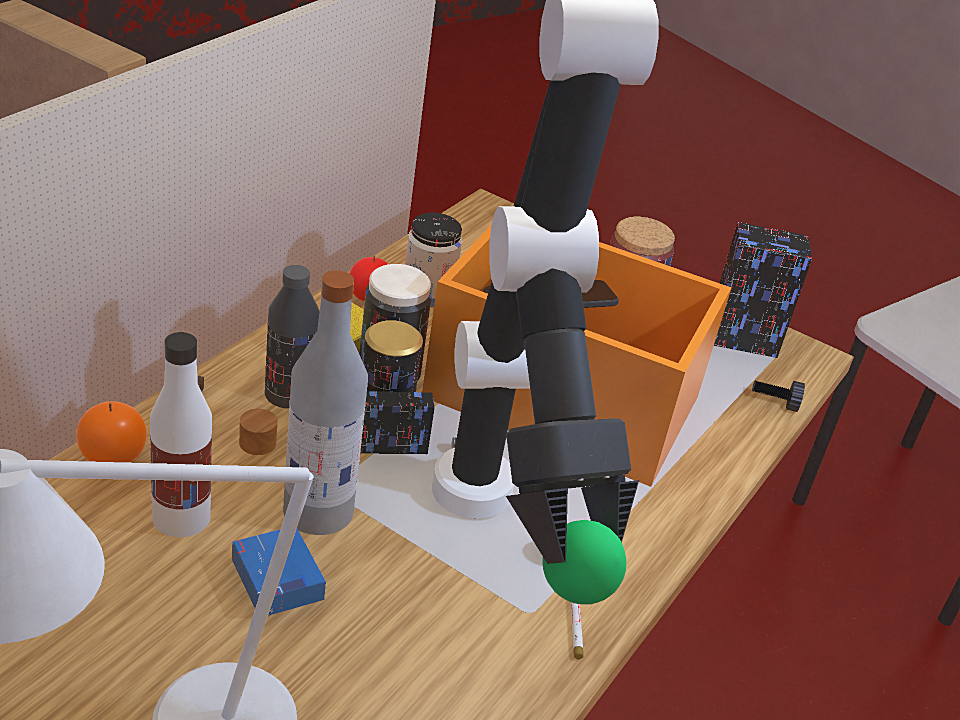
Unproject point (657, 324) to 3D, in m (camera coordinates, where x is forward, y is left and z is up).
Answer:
(1.587, -0.222, 0.044)

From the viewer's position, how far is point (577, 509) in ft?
4.69

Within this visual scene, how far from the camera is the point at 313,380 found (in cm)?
123.0

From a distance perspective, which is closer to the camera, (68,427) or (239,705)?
(239,705)

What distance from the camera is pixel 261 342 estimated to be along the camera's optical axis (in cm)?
159.6

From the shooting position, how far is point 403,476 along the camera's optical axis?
4.706 feet

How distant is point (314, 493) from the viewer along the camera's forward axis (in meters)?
1.31

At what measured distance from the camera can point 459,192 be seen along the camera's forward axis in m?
3.54

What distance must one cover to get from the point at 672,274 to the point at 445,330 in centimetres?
28.9

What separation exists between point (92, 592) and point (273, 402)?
61.7 cm

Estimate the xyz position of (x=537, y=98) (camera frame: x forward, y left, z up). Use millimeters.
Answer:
(4094, -186, 844)

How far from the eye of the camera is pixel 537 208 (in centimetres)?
100.8

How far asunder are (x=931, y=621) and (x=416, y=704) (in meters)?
1.58

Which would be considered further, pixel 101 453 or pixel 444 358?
pixel 444 358

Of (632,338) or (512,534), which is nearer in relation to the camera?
(512,534)

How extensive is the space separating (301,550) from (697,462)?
50.9 cm

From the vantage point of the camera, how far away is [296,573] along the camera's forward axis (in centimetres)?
125.9
